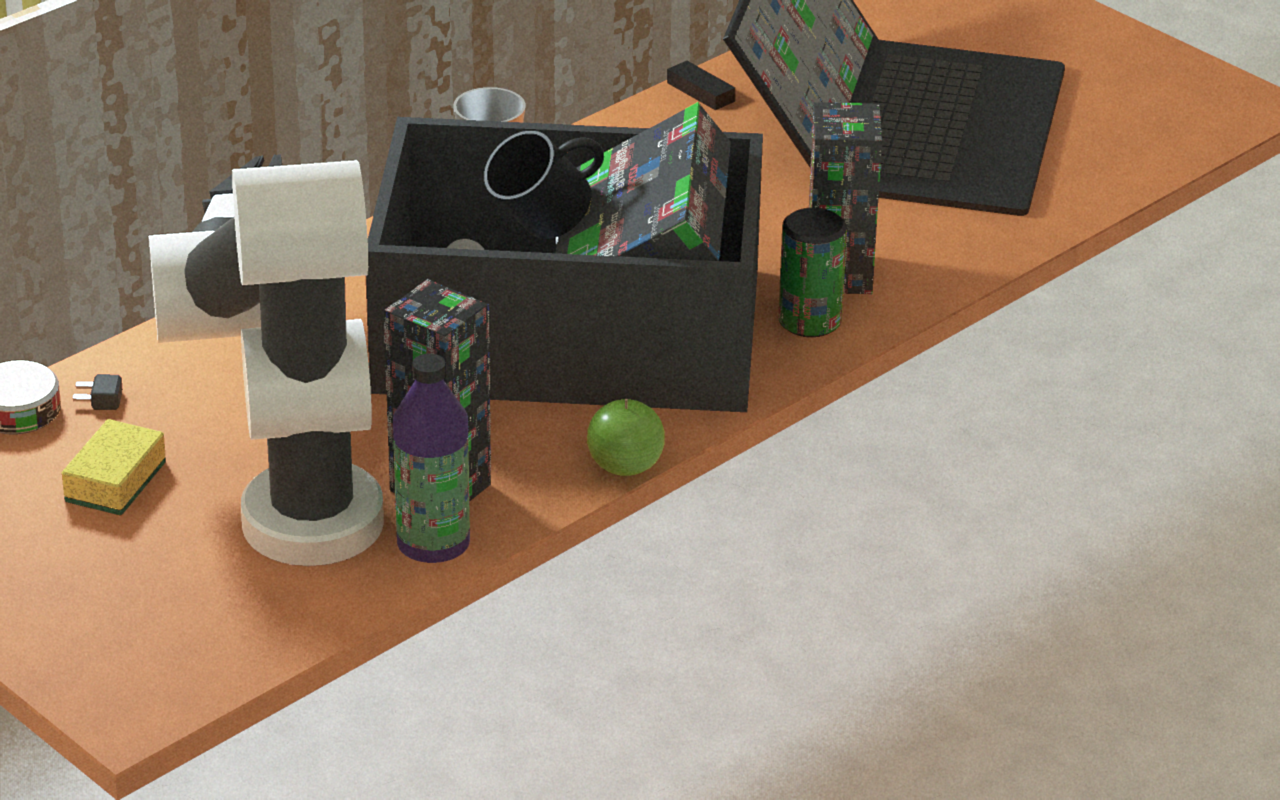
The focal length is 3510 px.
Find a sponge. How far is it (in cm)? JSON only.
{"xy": [114, 467], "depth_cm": 335.8}
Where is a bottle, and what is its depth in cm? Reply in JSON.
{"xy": [431, 467], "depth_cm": 323.8}
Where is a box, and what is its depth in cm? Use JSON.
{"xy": [658, 194], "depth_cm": 347.6}
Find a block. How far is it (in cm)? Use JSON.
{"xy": [701, 85], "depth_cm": 400.6}
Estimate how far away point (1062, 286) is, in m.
4.947
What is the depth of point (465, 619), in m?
4.315
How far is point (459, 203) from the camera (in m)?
3.683
